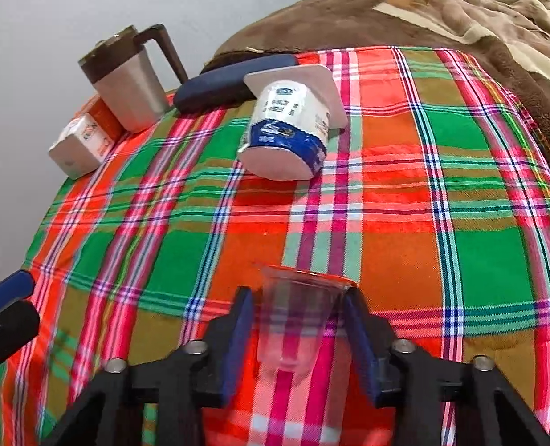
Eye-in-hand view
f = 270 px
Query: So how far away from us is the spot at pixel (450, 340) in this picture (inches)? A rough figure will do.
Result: 4 in
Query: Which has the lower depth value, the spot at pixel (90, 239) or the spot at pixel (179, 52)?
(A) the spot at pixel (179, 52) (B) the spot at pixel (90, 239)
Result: (B) the spot at pixel (90, 239)
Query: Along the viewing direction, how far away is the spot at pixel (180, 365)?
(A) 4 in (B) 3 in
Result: (B) 3 in
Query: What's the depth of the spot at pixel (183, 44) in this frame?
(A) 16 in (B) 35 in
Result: (B) 35 in
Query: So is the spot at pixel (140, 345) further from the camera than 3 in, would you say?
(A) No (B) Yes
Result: (B) Yes
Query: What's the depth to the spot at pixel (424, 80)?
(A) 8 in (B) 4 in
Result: (A) 8 in
